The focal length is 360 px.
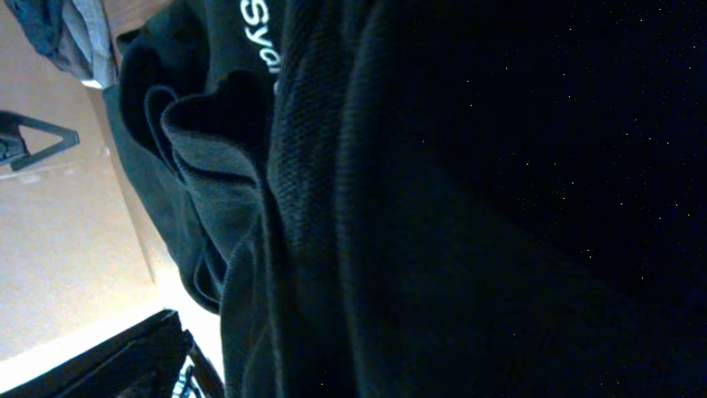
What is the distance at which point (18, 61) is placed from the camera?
74.1 centimetres

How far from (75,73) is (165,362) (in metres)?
0.536

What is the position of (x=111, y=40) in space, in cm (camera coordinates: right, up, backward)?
(-27.9, 18.4, -41.4)

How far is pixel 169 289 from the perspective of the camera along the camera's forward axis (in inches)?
27.46

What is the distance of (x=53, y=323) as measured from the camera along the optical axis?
0.880 m

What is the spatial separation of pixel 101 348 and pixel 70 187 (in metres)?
1.013

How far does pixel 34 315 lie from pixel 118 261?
20.6 cm

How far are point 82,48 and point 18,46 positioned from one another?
493 millimetres

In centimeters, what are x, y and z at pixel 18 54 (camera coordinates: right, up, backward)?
(-68.8, 29.7, -73.8)

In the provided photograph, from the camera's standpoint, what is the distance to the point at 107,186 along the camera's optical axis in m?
0.901

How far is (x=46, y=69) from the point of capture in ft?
2.527

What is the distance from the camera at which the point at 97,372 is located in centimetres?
6.3

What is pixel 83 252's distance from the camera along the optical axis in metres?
0.896

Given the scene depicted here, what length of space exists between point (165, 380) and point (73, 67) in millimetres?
536

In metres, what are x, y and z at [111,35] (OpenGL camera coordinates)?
(-0.277, 0.187, -0.410)

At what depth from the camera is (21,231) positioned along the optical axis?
2.694 ft

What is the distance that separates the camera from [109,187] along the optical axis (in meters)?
0.905

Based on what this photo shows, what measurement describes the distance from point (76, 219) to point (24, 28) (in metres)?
0.578
